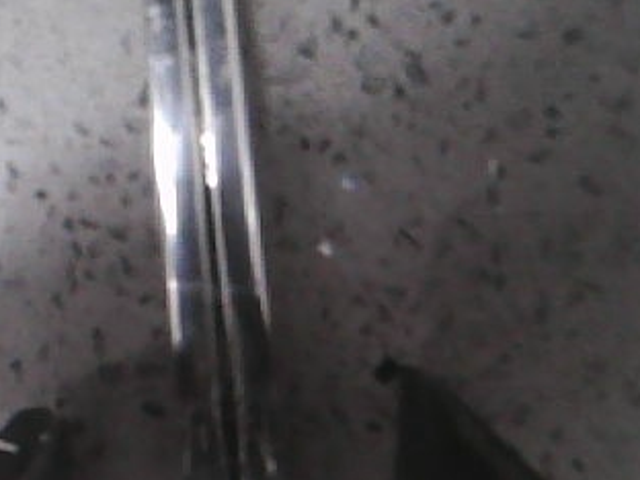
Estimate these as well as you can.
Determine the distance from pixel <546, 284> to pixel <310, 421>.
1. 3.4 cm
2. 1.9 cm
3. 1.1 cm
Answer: 1
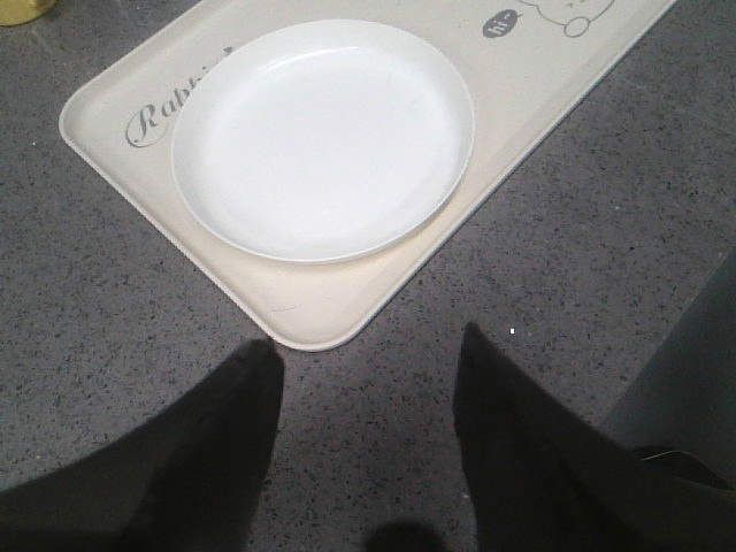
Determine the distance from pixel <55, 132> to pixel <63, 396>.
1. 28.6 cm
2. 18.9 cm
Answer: 2
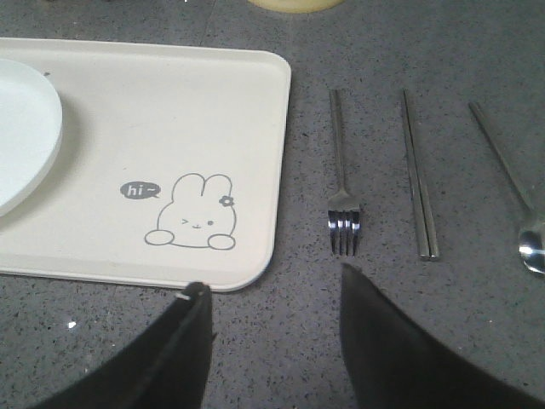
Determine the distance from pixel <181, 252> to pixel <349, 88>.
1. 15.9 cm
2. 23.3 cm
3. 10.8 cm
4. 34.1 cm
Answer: 2
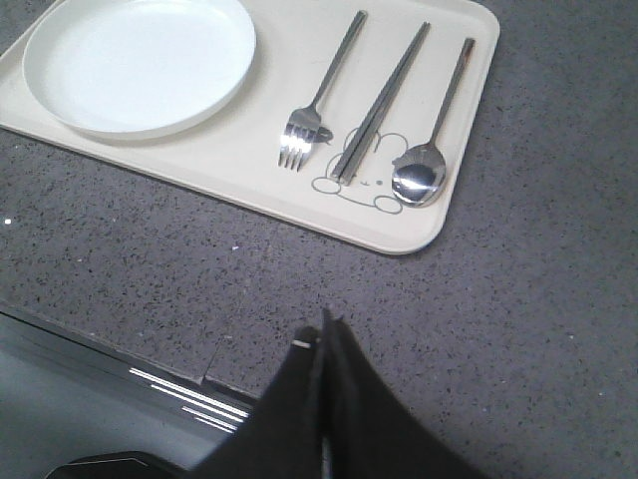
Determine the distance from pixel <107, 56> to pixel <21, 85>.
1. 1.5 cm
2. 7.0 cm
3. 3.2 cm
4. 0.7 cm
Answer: 2
